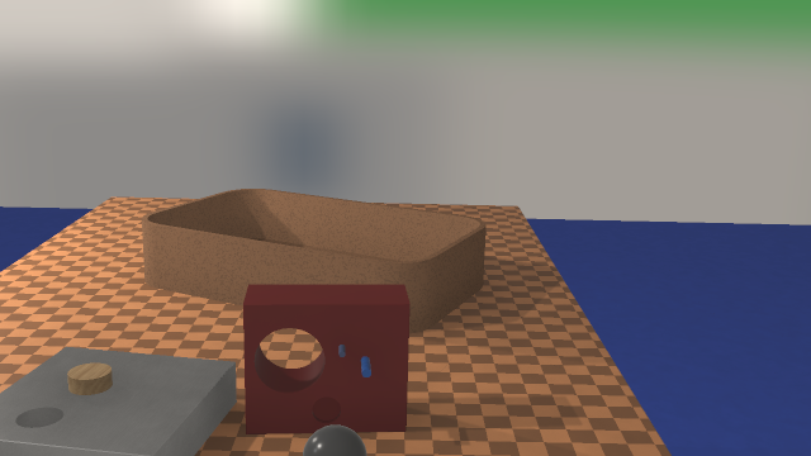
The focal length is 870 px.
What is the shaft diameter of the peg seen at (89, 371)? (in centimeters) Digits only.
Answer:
2.7
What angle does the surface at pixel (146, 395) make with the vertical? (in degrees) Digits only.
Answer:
90
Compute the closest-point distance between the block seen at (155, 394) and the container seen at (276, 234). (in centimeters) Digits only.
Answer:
16.7
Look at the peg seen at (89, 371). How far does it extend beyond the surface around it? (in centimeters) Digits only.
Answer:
1.1
